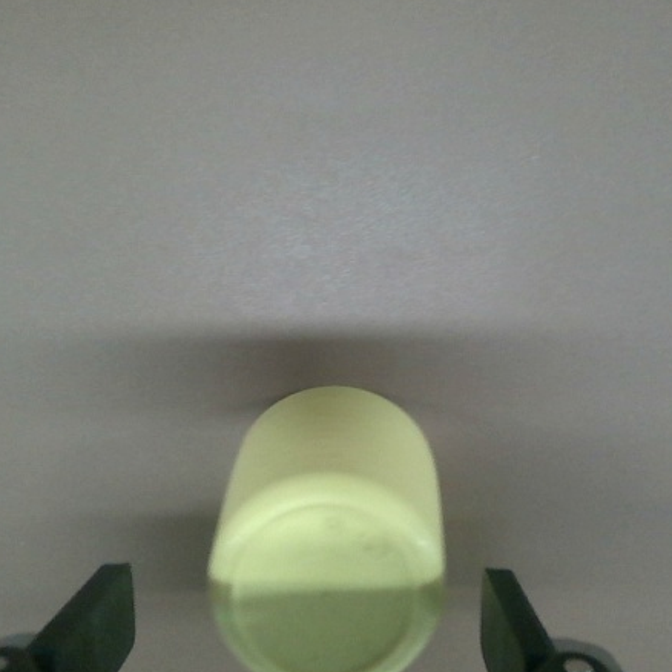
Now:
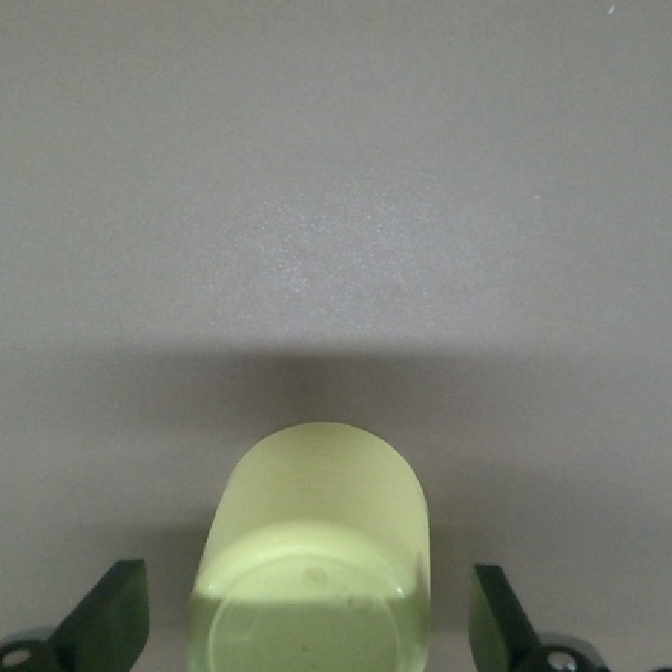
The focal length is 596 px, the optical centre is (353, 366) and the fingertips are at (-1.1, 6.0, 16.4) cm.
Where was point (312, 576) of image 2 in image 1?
[330, 524]
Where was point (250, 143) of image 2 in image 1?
[249, 112]
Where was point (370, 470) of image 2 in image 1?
[381, 427]
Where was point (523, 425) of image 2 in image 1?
[528, 382]
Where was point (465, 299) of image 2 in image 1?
[467, 260]
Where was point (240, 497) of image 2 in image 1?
[254, 457]
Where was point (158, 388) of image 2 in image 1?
[168, 359]
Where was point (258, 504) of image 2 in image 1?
[273, 460]
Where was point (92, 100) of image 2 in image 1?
[90, 73]
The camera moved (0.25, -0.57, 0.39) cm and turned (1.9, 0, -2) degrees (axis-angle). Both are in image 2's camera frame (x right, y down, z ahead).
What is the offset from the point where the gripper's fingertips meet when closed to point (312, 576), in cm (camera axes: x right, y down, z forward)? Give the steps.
In image 1: (330, 524)
Lens distortion: small
Without the rotation = (330, 524) rotated by (-1.9, 0, 2) degrees = (324, 544)
Shift in y = 544 − 576 = -32 px
Pixels from centre = 544 − 366 = 178 px
Depth = (focal length × move down − pixels from centre × move ahead) / shift = (596 × (-0.57) − 178 × 0.39) / (-32) = (-339.72 − 69.42) / (-32) = -409.14 / (-32) = 12.8 cm
Right of the camera = (x − centre x) × depth / focal length = (312 − 353) × 12.8 / 596 = -0.9 cm
Down from the camera = (y − centre y) × depth / focal length = (576 − 366) × 12.8 / 596 = 4.5 cm
Offset = (right, down, depth) − fingertips = (-0.9, 4.5, 12.8) − (-1.1, 6.0, 16.4) = (0.2, -1.5, -3.6) cm
Is that point where the fingertips would close? no
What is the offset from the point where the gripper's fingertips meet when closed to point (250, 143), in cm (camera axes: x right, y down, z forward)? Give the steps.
In image 1: (249, 112)
Lens distortion: small, but there's too little parallax to triangulate reliably
Depth by eye ≈ 20.6 cm
Right of the camera = (x − centre x) × depth / focal length = (250 − 353) × 20.6 / 596 = -3.6 cm
Down from the camera = (y − centre y) × depth / focal length = (143 − 366) × 20.6 / 596 = -7.7 cm
Offset = (right, down, depth) − fingertips = (-3.6, -7.7, 20.6) − (-1.1, 6.0, 16.4) = (-2.5, -13.7, 4.2) cm
Is that point where the fingertips would close? no
